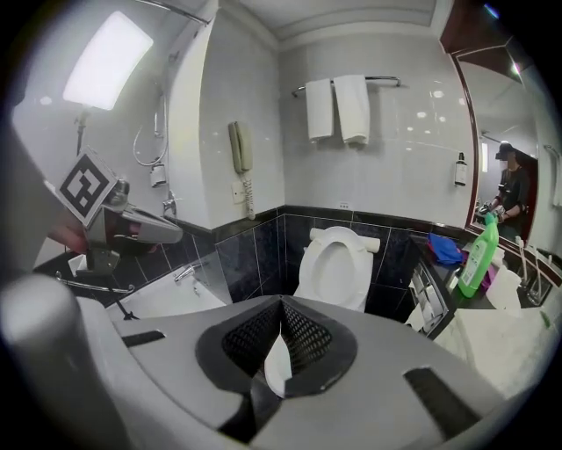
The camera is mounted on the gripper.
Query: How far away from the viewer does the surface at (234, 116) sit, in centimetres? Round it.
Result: 46 centimetres
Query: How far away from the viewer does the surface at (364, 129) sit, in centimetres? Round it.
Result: 47 centimetres
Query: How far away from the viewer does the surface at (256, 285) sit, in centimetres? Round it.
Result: 79 centimetres
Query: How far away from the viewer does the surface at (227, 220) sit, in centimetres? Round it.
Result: 55 centimetres
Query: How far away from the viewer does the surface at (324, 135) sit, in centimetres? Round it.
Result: 58 centimetres
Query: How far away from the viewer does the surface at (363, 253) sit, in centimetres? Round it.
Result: 53 centimetres
